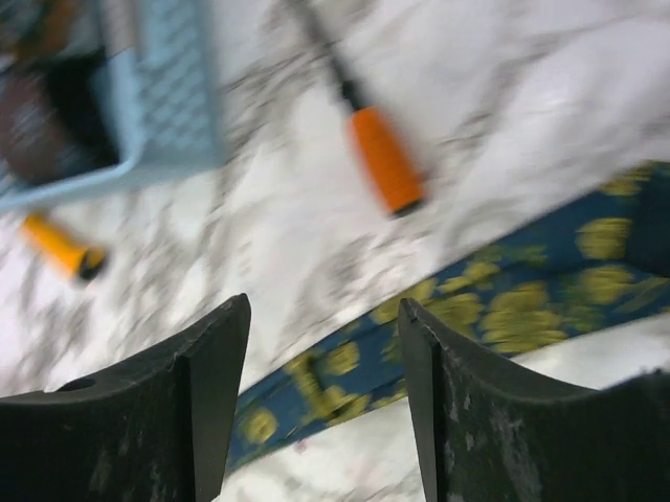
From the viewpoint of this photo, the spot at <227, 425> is 12 cm away.
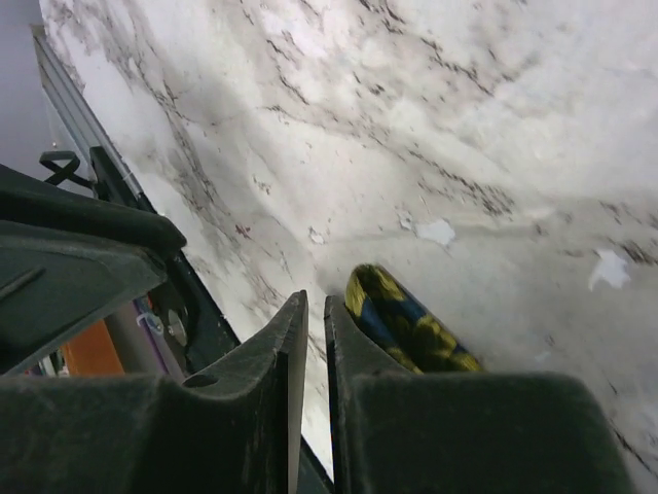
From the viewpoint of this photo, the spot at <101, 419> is 3 cm away.
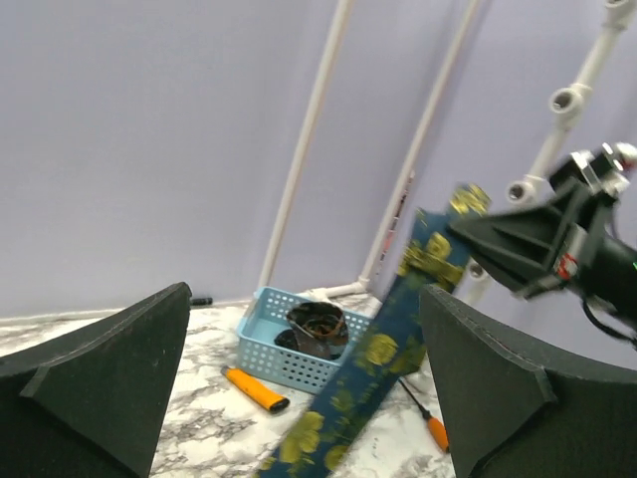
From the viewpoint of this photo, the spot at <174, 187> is 75 cm away.
